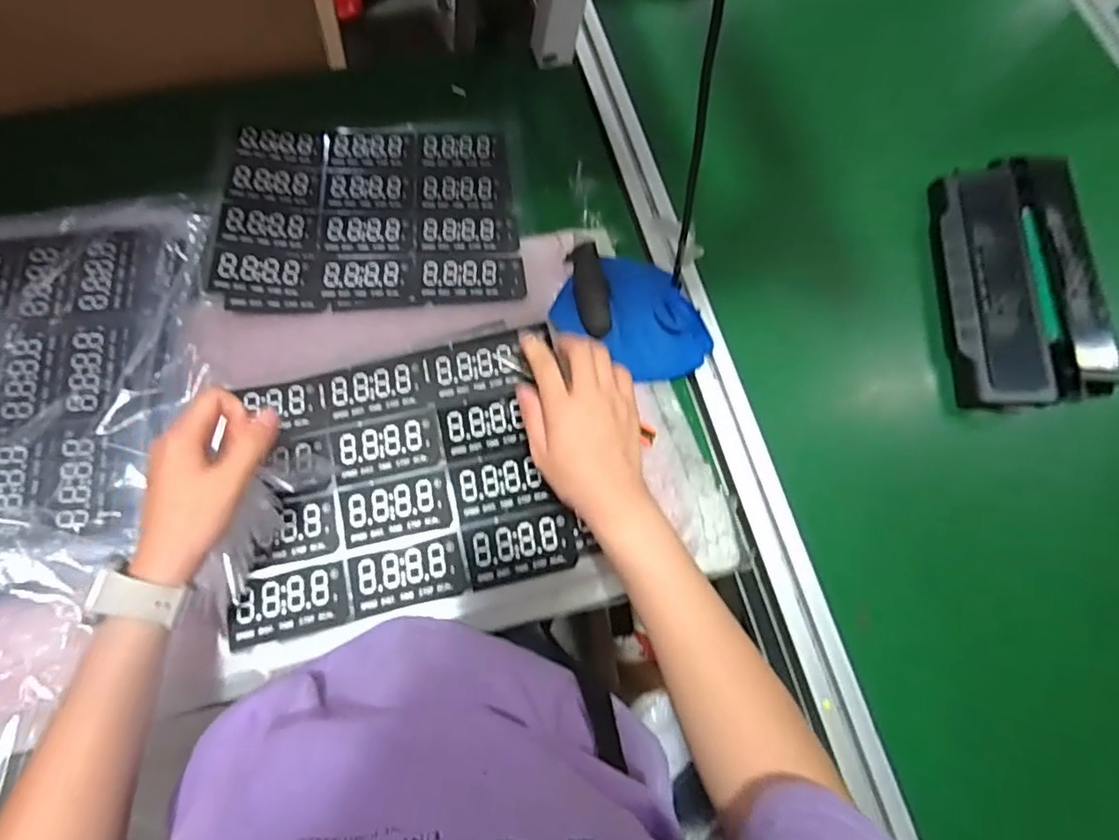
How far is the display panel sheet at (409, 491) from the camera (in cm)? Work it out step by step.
Edge pixels: (225, 637), (593, 547)
Physical size ~ 32.3 cm
Apparent size = sqrt((593 - 225)**2 + (637 - 547)**2) = 379 px
Focal length ~ 610 px
Distance = focal length * physical size / apparent size = 610 * 32.3 / 379 = 52.0 cm
